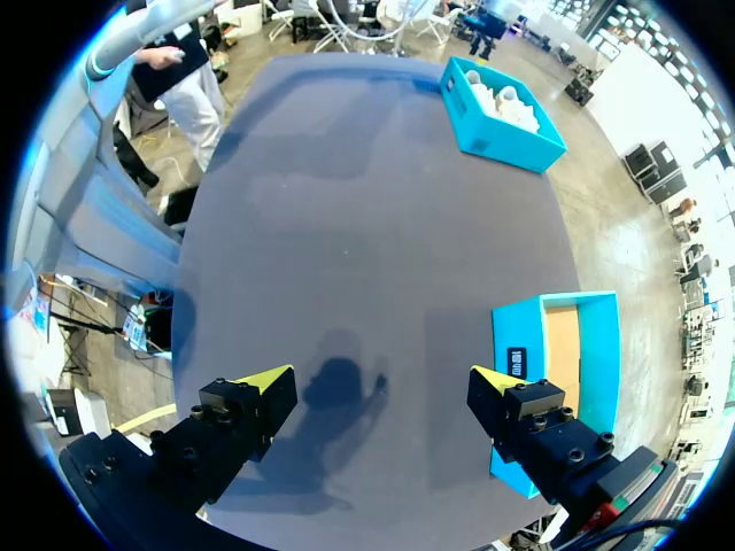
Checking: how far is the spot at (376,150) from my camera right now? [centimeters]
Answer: roughly 49.9 cm
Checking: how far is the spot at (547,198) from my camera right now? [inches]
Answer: roughly 22.2 in
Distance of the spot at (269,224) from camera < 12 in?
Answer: no
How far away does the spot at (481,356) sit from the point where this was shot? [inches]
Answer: roughly 16.6 in
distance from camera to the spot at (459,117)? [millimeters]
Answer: roughly 520 mm
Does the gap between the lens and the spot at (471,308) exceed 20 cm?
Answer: yes
